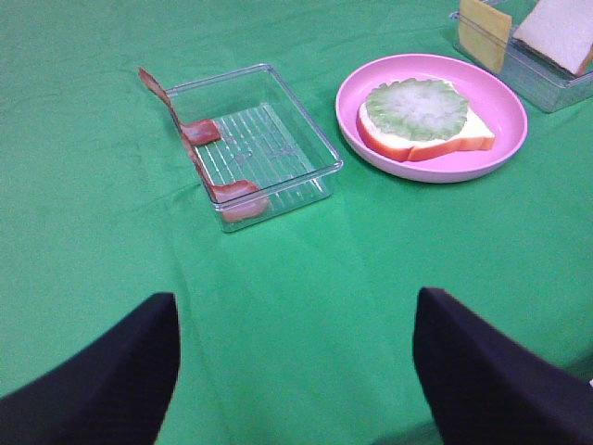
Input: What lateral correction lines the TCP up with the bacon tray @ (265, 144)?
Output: I'd say 0.028 m left.
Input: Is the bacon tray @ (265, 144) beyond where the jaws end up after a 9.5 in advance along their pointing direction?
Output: Yes.
